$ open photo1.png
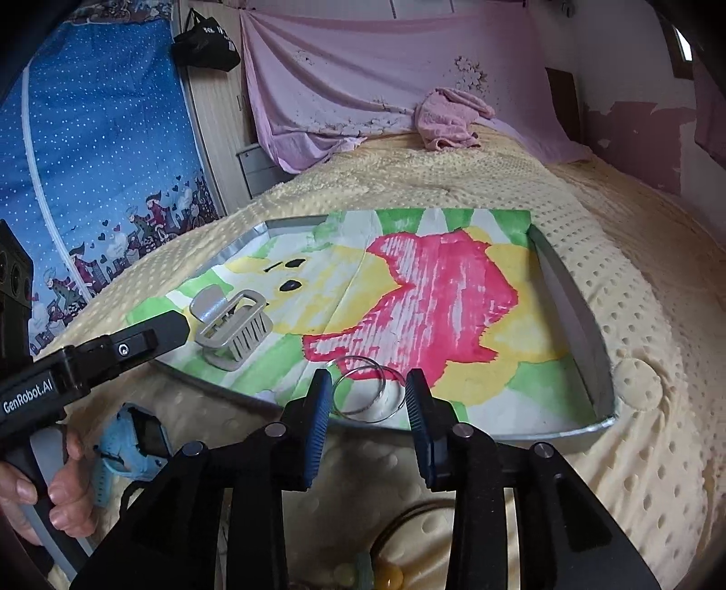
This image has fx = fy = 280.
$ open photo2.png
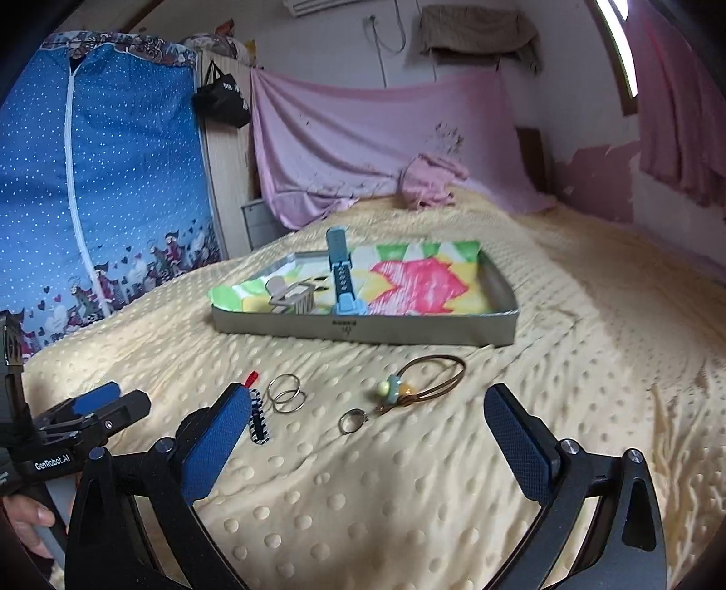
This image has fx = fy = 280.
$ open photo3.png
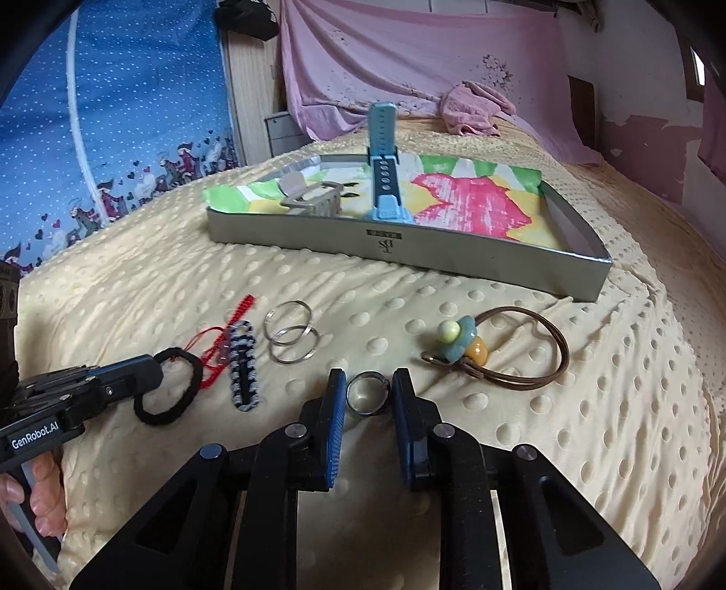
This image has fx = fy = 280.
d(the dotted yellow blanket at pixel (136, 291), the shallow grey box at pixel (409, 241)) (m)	0.234
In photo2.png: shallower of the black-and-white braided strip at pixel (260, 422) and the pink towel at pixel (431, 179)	black-and-white braided strip
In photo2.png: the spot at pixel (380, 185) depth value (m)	1.365
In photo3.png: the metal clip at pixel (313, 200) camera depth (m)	0.224
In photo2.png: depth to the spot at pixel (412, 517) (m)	0.115
